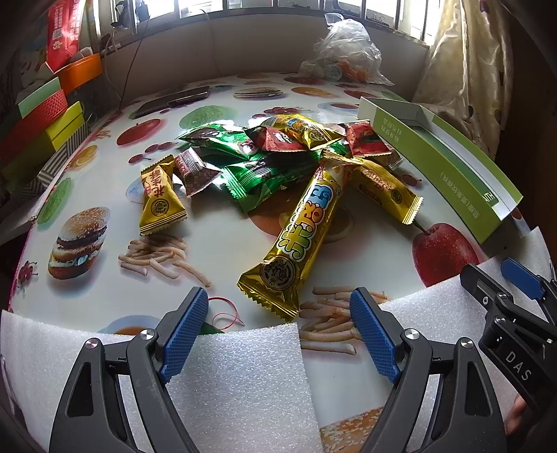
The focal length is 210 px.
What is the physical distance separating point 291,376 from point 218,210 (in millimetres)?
124

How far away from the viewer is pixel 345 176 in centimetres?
14.7

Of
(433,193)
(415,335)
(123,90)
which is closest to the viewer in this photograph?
(415,335)

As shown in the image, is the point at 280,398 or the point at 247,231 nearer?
the point at 280,398

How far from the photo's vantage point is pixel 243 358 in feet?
0.310

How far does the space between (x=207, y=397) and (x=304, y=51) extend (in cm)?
72.7

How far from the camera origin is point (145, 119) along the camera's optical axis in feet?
0.981

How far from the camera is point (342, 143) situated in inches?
7.37

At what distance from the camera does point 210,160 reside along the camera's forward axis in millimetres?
200

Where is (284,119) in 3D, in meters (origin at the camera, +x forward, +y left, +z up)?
(0.193, -0.007, 0.115)

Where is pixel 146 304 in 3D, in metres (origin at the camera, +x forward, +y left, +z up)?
(0.115, 0.085, -0.046)

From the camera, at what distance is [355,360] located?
0.320 feet

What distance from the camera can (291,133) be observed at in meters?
0.178

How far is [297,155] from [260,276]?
10.9 centimetres

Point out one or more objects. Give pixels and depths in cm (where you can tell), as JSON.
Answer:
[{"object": "long gold bar", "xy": [299, 237], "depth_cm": 11.8}, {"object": "dark phone", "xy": [170, 101], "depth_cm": 32.8}, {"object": "clear plastic bag", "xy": [344, 55]}, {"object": "small gold packet", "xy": [158, 198], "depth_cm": 14.7}]

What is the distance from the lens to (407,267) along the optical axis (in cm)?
13.1

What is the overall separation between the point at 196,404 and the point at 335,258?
0.121 metres

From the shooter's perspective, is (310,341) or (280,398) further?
(310,341)
